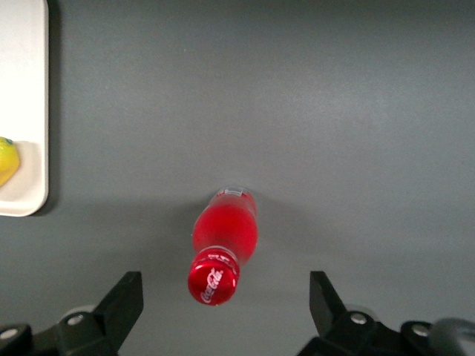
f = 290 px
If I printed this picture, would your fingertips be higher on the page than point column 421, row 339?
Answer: Yes.
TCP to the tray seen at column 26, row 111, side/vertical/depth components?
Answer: Relative to the gripper's fingertips, the tray seen at column 26, row 111 is positioned 0.237 meters to the left, 0.107 meters up and 0.183 meters forward.
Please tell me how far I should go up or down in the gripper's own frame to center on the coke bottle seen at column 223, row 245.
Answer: Seen from the wrist camera, the coke bottle seen at column 223, row 245 sits off the gripper axis vertically, at 0.010 meters up.
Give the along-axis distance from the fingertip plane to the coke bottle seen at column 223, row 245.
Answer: Along the tool axis, the coke bottle seen at column 223, row 245 sits beyond the tool tip by 0.020 meters.
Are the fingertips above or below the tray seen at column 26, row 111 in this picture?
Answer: In the picture, the fingertips are below the tray seen at column 26, row 111.
